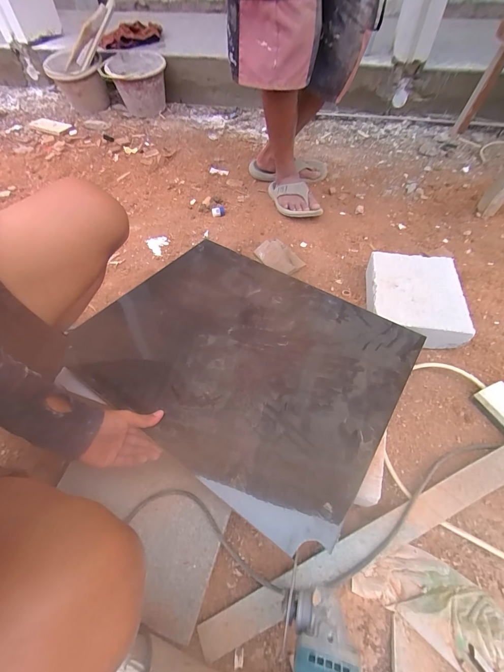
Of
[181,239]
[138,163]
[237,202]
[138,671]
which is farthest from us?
[138,163]

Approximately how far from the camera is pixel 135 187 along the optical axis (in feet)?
3.972

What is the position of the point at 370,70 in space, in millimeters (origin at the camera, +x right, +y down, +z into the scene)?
(478, -1068, 1178)

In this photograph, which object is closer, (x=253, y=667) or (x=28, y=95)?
(x=253, y=667)

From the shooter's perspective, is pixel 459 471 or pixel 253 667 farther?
pixel 459 471

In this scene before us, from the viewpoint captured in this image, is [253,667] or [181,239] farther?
[181,239]

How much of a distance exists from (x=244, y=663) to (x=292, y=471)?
0.833ft

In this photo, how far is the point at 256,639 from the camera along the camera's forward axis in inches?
16.11

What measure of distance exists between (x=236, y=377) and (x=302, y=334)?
0.169 metres

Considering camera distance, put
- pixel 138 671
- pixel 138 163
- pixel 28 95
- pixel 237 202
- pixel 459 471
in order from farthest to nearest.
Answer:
pixel 28 95
pixel 138 163
pixel 237 202
pixel 459 471
pixel 138 671

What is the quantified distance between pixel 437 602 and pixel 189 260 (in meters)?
0.803

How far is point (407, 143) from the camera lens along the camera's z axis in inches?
48.94

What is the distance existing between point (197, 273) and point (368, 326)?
429mm

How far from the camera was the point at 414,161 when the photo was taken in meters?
1.168

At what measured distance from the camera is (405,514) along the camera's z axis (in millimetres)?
464

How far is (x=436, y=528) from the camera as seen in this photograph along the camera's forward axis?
476mm

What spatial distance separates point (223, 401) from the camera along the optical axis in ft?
1.655

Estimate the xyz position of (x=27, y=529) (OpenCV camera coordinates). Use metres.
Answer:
(-0.128, 0.111, 0.167)

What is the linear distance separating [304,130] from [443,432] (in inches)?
54.70

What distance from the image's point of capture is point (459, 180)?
42.66 inches

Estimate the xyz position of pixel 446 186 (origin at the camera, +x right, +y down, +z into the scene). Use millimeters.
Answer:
(710, -545, 1066)

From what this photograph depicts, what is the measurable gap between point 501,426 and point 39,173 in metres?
1.854

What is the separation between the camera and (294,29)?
0.580 m
